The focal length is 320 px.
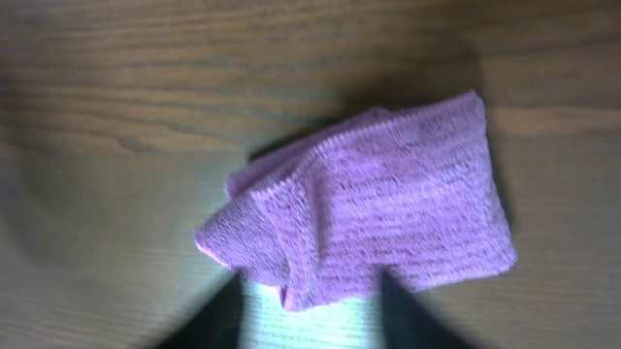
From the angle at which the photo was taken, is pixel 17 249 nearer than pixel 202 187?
No

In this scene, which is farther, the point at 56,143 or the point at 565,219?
the point at 56,143

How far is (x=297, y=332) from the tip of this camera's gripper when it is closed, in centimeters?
16.9

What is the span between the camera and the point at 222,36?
0.675 ft

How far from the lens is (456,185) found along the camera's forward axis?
154 mm

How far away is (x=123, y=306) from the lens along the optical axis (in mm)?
274

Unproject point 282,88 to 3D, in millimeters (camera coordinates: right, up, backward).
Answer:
(-16, 55, -204)

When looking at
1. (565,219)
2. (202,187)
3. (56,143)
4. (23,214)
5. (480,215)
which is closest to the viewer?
(480,215)

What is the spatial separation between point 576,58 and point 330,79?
13.3cm

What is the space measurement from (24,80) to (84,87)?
0.057 metres

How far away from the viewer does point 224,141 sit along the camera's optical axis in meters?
0.221

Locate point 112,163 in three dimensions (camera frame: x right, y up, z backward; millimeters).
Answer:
(-154, 8, -245)

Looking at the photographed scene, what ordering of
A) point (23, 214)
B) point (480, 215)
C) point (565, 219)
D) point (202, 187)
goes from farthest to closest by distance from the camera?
point (23, 214) > point (202, 187) > point (565, 219) > point (480, 215)

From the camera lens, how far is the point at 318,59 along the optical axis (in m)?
0.196

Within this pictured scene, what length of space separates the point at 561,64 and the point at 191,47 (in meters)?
0.222

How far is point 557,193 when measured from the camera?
182 millimetres

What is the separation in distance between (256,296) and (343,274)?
0.086 metres

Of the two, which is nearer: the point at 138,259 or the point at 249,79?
the point at 249,79

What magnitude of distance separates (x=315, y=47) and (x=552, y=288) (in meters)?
0.209

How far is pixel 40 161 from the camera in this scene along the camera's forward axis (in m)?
0.261

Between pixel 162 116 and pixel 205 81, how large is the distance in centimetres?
4.3

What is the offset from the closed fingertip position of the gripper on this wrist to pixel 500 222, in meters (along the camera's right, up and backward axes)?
(0.102, 0.009, -0.071)

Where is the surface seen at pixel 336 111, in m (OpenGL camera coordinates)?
(0.018, 0.039, -0.200)

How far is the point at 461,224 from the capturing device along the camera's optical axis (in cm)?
16.5

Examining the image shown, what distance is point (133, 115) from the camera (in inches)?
9.16

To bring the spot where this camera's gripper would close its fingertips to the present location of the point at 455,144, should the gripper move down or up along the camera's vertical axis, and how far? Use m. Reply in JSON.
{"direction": "up", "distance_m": 0.048}

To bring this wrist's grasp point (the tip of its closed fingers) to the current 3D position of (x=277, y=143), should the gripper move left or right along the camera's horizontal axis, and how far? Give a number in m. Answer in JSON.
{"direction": "left", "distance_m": 0.020}
